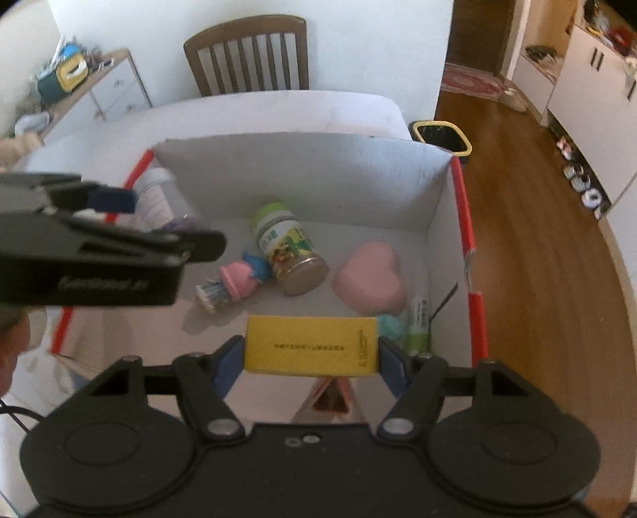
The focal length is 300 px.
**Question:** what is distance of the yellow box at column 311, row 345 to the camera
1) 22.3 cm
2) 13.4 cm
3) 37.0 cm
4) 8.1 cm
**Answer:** 2

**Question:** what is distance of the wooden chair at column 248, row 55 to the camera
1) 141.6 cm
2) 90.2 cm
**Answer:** 2

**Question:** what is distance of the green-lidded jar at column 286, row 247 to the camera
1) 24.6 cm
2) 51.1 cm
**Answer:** 1

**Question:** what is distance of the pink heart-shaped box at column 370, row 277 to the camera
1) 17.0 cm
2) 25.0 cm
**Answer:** 2

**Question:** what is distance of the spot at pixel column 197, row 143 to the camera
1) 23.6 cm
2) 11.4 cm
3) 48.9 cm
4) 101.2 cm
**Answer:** 1

